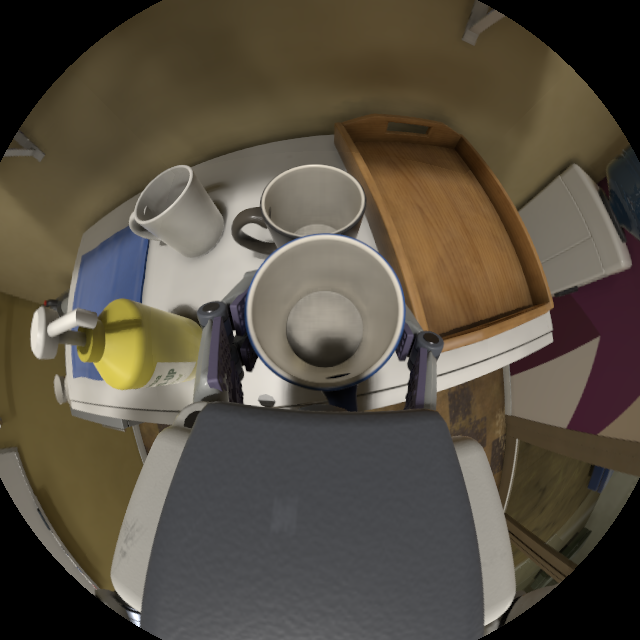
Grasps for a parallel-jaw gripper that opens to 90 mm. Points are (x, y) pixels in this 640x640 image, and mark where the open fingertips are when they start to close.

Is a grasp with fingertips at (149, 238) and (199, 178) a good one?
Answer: Yes

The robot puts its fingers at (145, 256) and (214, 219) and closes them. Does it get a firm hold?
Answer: No

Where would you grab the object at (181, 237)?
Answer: [[148, 236], [204, 180]]

